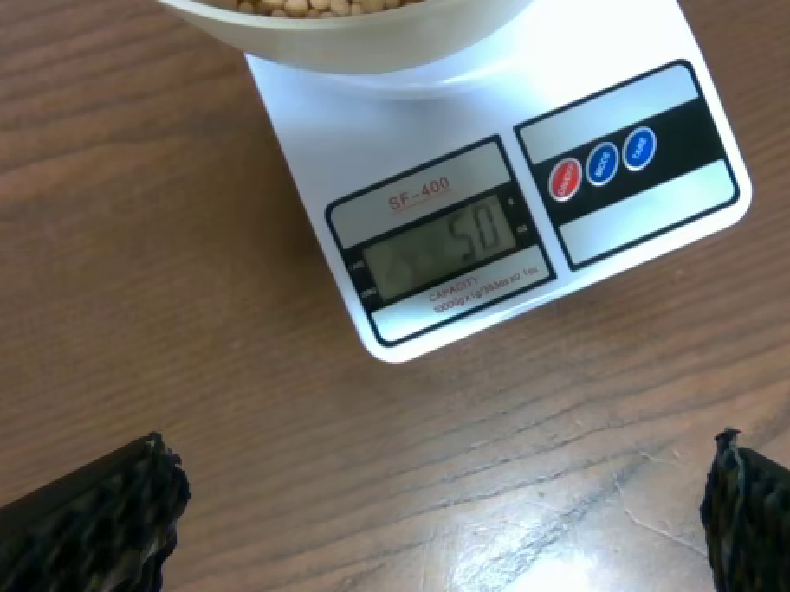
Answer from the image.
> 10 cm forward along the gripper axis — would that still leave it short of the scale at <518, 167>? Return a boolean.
true
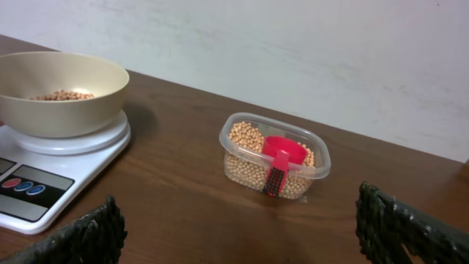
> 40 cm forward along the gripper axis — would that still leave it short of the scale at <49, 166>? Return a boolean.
false
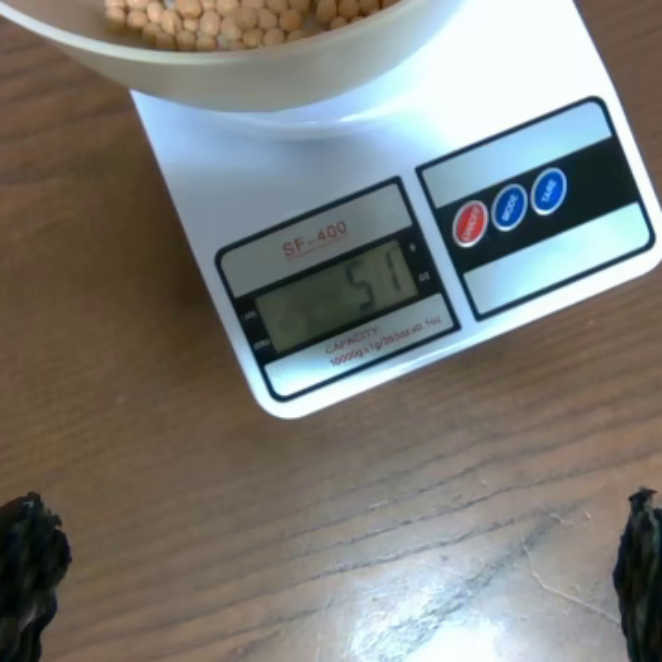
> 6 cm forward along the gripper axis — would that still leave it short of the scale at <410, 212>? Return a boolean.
true
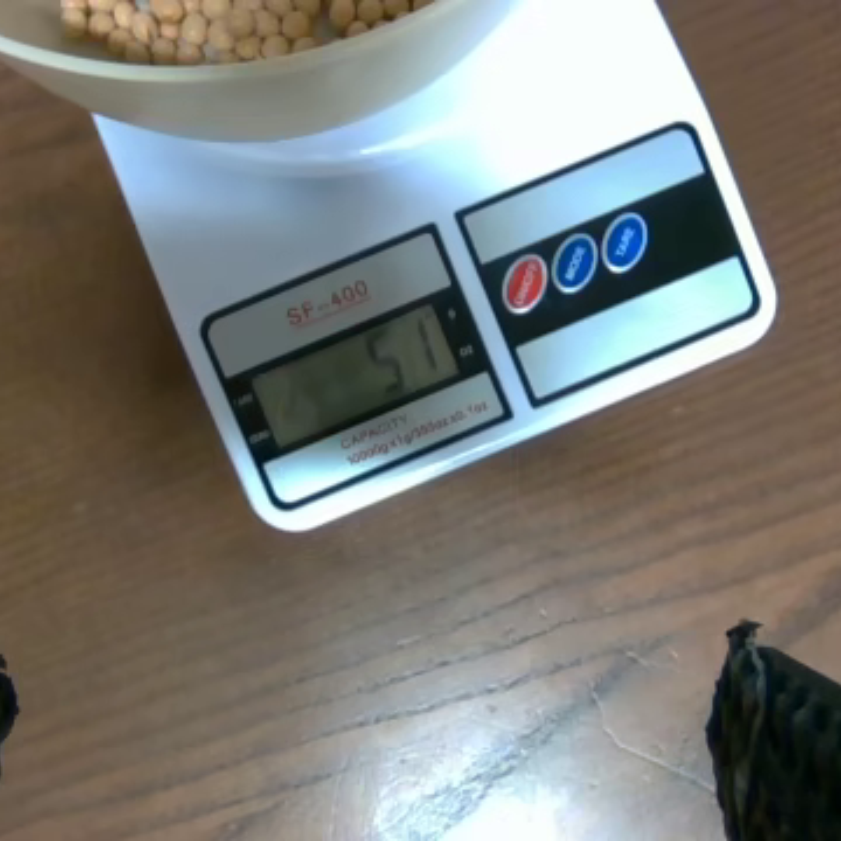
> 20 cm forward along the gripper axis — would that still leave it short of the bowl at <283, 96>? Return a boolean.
false
